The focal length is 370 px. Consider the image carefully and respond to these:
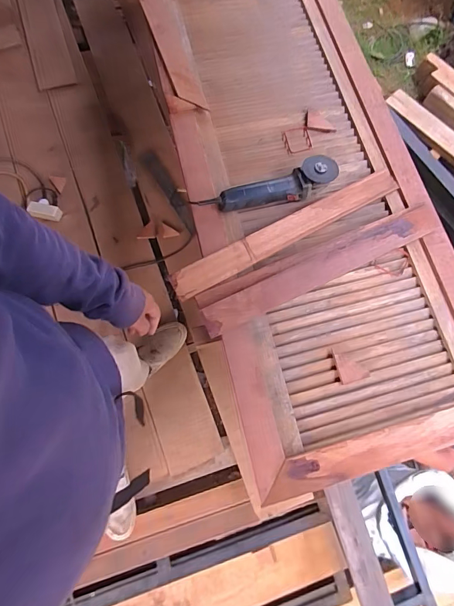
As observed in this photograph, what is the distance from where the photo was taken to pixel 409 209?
858 millimetres

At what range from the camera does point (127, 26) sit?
66.48 inches

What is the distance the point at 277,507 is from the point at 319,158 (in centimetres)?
102.5

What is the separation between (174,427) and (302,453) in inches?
23.74

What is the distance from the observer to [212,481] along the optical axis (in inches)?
53.23

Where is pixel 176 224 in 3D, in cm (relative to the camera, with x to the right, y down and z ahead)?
(-19.2, -30.9, 139.9)

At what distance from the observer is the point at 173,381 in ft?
4.317

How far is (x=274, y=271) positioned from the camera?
832mm

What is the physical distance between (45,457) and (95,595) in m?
1.304

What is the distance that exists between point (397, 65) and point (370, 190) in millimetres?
1995

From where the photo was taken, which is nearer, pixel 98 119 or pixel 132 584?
pixel 132 584

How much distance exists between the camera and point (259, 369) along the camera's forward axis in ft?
2.691

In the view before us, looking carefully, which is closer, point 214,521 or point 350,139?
point 350,139

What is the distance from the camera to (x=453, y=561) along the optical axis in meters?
1.414

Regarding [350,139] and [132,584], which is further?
[132,584]

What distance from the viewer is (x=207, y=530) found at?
4.347 feet

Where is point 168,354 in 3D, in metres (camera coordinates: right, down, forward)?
(-0.189, 0.157, 1.274)

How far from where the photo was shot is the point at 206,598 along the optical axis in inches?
55.56

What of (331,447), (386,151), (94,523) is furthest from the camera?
(386,151)

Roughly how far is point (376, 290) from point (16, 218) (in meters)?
0.751

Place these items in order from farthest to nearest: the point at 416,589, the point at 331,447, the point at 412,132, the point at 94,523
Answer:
the point at 412,132, the point at 416,589, the point at 331,447, the point at 94,523

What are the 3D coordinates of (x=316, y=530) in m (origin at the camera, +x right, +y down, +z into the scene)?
(0.318, 0.777, 1.428)

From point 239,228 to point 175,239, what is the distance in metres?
0.545
